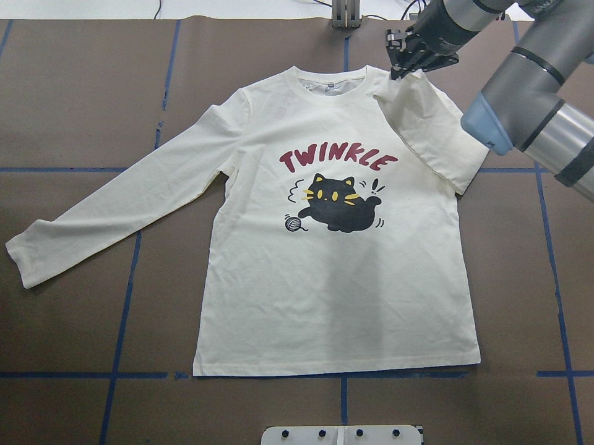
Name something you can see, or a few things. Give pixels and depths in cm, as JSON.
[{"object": "white mounting column", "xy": [378, 434], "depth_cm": 70.9}]
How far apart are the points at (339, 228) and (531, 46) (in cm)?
47.6
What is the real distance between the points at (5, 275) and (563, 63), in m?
0.985
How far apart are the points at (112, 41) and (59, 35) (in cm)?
12.5
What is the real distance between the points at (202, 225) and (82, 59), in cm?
51.3
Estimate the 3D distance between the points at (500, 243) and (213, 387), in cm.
59.2
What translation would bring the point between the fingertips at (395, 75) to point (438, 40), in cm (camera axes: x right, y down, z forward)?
4.4, 0.4, -14.8
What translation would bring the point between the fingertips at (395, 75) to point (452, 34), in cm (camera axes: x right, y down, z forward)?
6.0, 0.4, -16.4
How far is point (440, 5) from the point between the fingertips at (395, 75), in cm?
18.6
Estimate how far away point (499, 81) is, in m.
0.513
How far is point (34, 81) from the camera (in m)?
0.974
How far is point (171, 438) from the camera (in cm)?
71.7
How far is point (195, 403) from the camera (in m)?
0.735
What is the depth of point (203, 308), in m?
0.792
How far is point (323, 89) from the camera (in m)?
0.964
